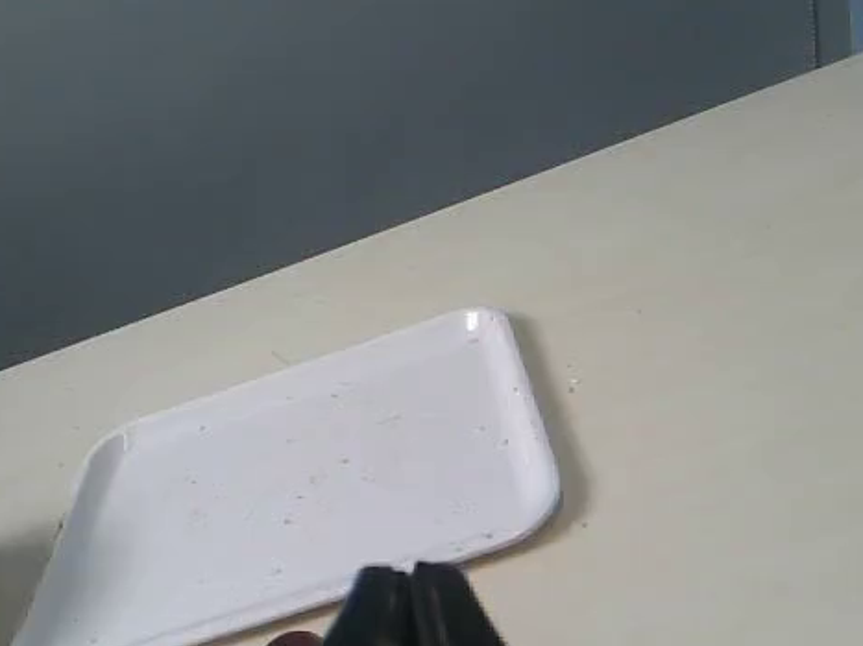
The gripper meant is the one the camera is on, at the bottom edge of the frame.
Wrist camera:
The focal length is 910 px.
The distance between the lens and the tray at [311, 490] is 44.3 cm.
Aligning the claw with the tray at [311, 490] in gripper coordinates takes 4.7 cm left and 13.0 cm down.
